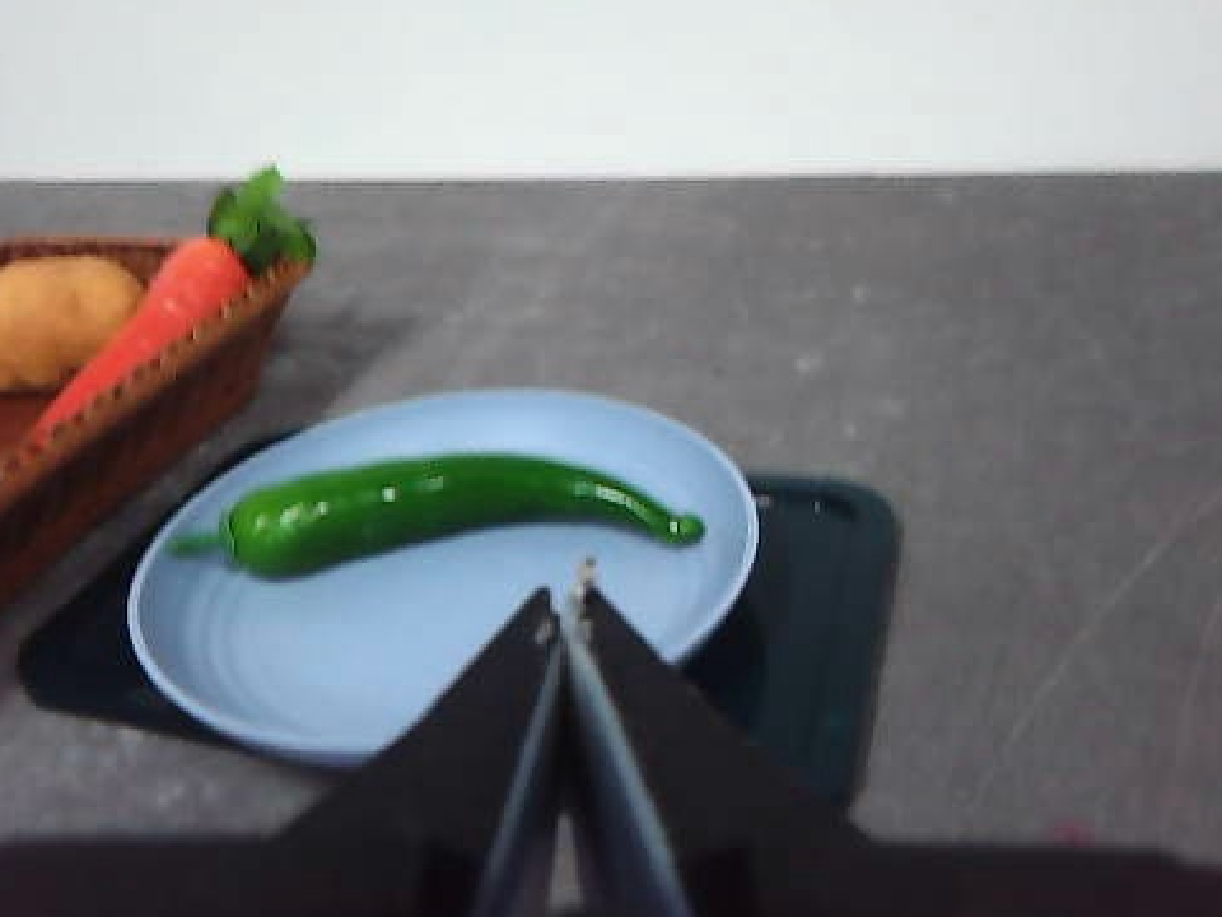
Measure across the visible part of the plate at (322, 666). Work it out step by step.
True size ≈ 19.4 cm
Edge pixels: (139, 656), (734, 468)
Size in the image = √((734 − 139)² + (656 − 468)²) = 624 px
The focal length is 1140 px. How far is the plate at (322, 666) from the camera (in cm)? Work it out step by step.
Distance from the camera = focal length × true size ÷ size in the image = 1140 × 19.4 ÷ 624 = 35.4 cm
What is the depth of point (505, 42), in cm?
76.2
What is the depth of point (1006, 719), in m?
0.315
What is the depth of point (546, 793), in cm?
10.7
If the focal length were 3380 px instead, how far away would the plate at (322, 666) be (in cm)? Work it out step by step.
Distance from the camera = focal length × true size ÷ size in the image = 3380 × 19.4 ÷ 624 = 105.1 cm
